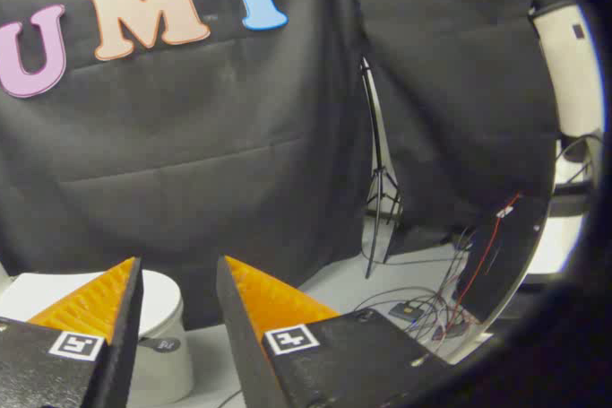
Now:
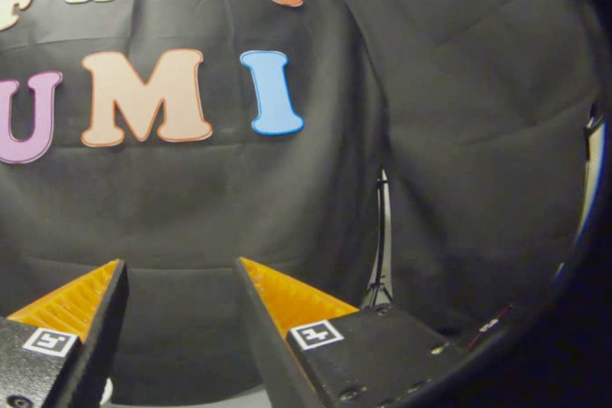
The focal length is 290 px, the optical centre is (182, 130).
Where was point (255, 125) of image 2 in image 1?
[246, 22]
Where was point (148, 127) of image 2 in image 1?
[153, 35]
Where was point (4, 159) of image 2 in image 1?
[21, 94]
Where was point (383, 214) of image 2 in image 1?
[372, 99]
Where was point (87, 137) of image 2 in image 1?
[100, 53]
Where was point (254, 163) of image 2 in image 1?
[251, 55]
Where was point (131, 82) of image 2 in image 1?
[130, 1]
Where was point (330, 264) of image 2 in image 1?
[333, 141]
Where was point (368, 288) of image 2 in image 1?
[372, 173]
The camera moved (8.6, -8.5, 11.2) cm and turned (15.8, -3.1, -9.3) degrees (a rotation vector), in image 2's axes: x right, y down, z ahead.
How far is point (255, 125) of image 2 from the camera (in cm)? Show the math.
Match in image 1: (246, 22)
Lens distortion: too large to triangulate
Depth by eye ≈ 81.9 cm
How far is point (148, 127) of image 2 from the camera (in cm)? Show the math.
Match in image 1: (153, 35)
Lens distortion: too large to triangulate
Depth by eye ≈ 79.2 cm
